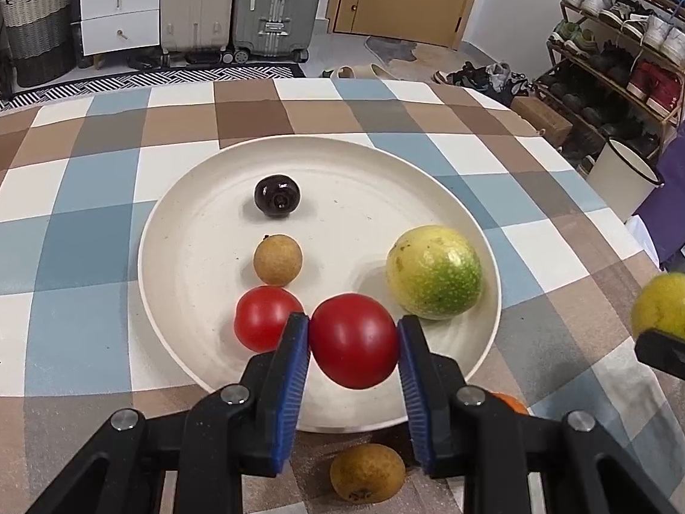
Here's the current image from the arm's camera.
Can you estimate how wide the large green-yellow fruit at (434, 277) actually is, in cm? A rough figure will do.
I'd estimate 6cm.
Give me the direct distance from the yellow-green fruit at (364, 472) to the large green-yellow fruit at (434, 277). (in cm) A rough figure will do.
roughly 11cm
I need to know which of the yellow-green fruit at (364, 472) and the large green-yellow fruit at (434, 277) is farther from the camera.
My answer is the large green-yellow fruit.
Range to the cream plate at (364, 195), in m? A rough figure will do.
About 0.30m from the camera.
